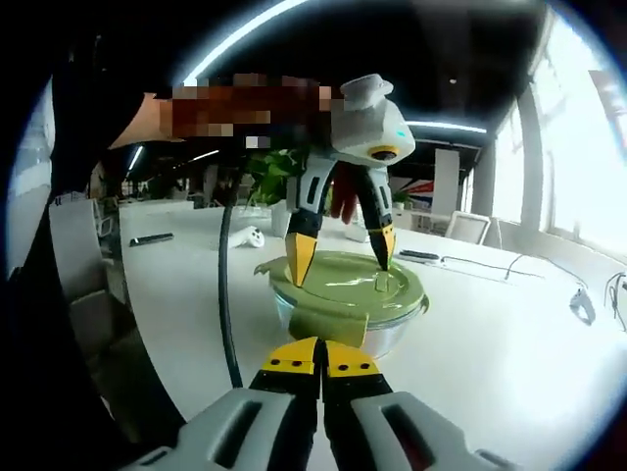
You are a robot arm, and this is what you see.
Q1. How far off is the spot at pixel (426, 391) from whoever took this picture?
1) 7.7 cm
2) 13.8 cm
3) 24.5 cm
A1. 2) 13.8 cm

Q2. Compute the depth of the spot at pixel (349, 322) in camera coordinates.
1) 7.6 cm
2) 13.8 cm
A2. 2) 13.8 cm

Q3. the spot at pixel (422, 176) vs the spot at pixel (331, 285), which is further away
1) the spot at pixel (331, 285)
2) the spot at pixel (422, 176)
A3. 2) the spot at pixel (422, 176)

